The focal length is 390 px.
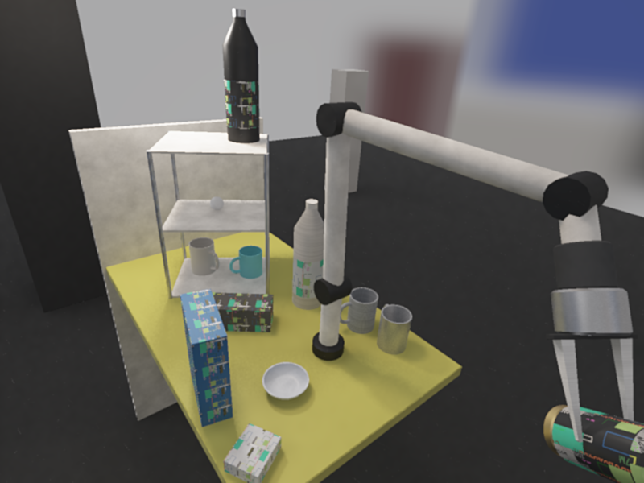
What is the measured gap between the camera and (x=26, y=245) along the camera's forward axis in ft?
6.34

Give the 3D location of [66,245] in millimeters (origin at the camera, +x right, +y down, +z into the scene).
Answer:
(-1350, 23, 2046)

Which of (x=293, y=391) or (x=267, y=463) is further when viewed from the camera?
(x=293, y=391)

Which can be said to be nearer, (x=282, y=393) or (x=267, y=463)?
(x=267, y=463)

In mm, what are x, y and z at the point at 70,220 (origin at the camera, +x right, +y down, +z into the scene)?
(-1306, -111, 2011)

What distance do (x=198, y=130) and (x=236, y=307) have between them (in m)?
0.62

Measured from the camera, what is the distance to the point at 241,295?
3.365 ft

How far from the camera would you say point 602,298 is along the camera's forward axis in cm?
47.6

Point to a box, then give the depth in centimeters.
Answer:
[208,356], 68.0 centimeters

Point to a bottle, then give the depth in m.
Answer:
[307,257], 1.021 m

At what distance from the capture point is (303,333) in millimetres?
1007

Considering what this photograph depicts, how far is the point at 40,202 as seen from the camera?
1.90 meters

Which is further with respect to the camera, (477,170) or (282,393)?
(282,393)

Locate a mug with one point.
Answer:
(249, 263)

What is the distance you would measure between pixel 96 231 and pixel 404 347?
962mm

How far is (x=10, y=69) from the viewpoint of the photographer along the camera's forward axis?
5.393 feet

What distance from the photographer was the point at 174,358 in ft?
2.97

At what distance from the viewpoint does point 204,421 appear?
29.32 inches

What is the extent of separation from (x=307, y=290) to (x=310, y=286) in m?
0.01

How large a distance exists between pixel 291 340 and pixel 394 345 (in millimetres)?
257
